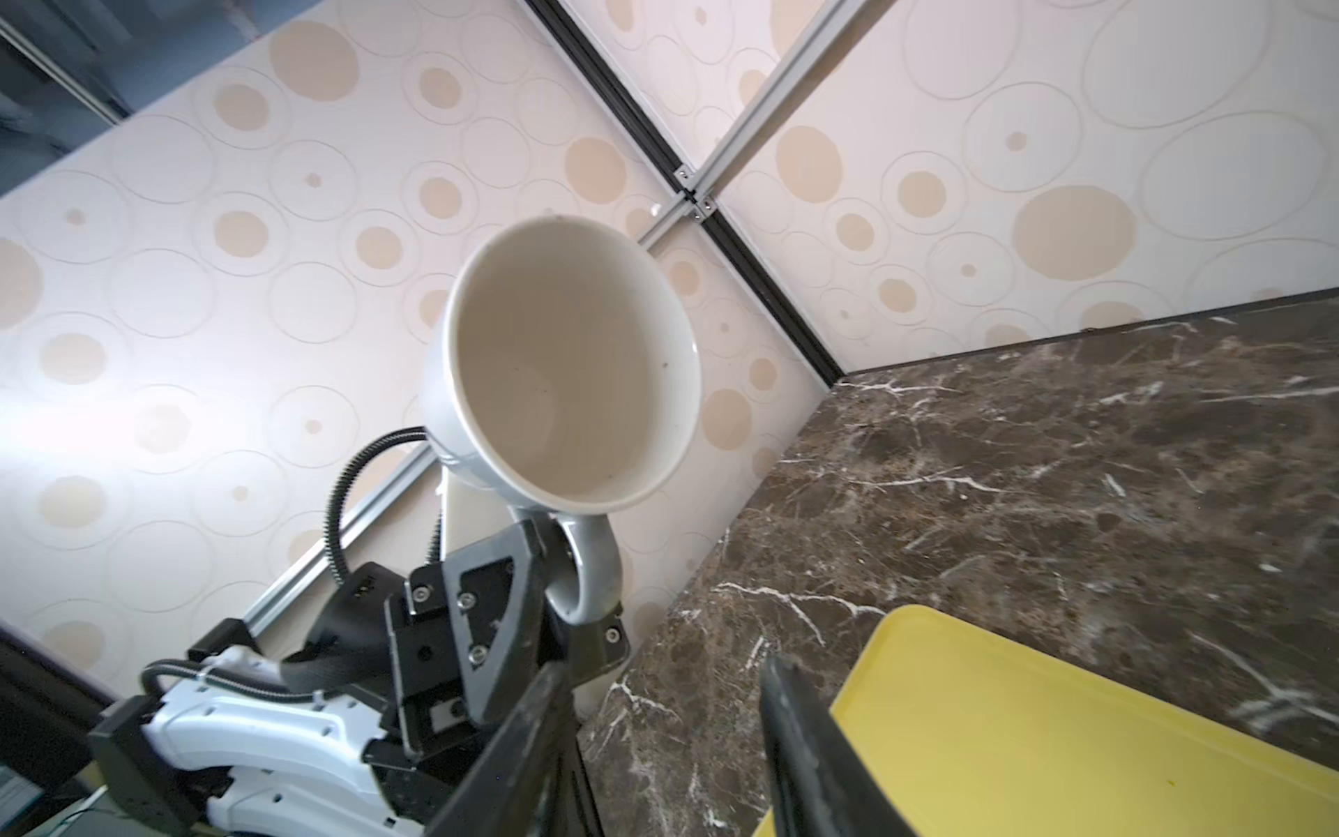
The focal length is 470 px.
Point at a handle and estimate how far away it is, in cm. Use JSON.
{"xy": [583, 591], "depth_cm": 15.4}
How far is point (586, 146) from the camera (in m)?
0.79
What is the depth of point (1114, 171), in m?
0.44
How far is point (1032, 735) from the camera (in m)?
0.30
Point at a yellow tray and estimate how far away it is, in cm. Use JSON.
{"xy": [1001, 742], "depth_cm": 31.1}
